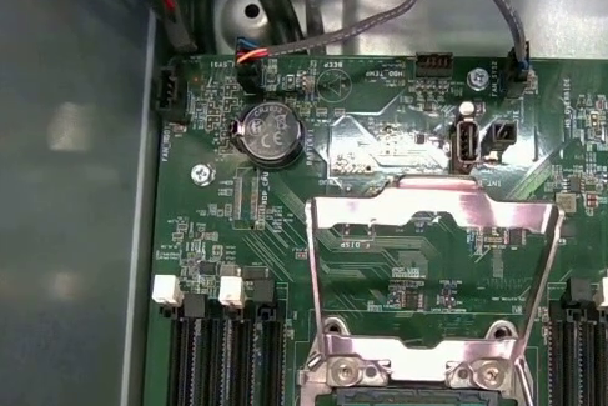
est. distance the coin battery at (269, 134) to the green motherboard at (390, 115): 0.042 m
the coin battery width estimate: 0.023 m
